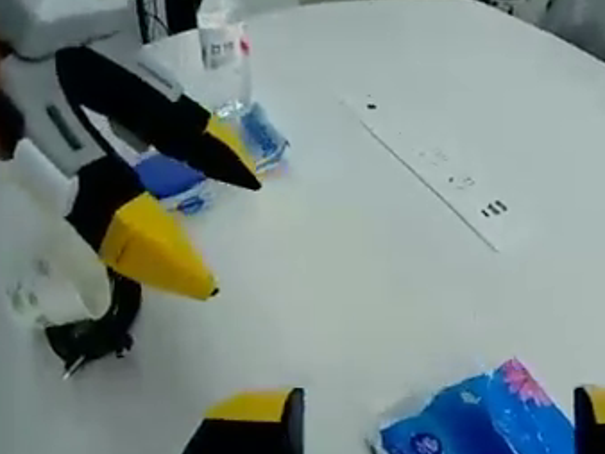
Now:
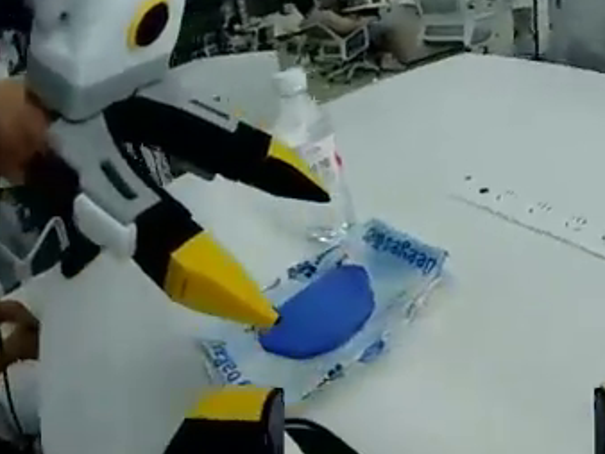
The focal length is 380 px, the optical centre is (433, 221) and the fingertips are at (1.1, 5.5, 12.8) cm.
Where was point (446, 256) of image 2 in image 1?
[287, 146]
